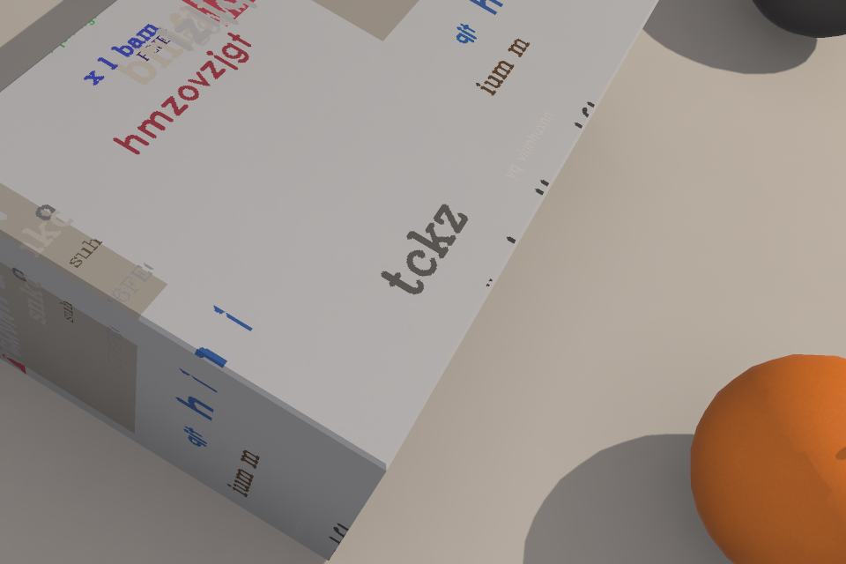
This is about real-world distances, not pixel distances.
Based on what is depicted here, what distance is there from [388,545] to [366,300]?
7.0cm

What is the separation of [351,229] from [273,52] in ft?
0.171

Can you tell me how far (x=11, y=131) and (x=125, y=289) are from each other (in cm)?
4.3

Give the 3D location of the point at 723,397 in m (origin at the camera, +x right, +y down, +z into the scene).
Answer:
(0.076, 0.029, 0.233)

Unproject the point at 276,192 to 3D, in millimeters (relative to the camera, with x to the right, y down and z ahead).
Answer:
(-31, -19, 196)

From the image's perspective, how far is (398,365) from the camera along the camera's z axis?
0.181 meters

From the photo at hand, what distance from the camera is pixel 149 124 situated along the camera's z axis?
19.6 cm

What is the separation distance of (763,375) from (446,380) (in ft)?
0.269

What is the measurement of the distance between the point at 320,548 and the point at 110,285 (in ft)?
0.266

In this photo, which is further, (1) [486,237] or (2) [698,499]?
(2) [698,499]

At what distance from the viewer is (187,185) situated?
191 millimetres

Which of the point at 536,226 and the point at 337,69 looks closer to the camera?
the point at 337,69

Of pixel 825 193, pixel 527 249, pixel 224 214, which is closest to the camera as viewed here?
pixel 224 214

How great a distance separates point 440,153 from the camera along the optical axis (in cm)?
21.4

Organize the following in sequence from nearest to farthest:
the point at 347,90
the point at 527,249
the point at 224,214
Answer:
the point at 224,214 → the point at 347,90 → the point at 527,249

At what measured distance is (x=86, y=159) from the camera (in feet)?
0.615

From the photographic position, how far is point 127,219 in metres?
0.182

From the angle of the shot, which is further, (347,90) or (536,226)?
(536,226)

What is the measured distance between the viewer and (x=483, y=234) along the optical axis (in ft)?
0.672

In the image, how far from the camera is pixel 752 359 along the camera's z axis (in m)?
0.286

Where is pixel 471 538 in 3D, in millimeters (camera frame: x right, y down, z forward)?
(12, 64, 230)

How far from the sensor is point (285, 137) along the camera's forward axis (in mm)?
205

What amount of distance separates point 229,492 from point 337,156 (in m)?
0.082
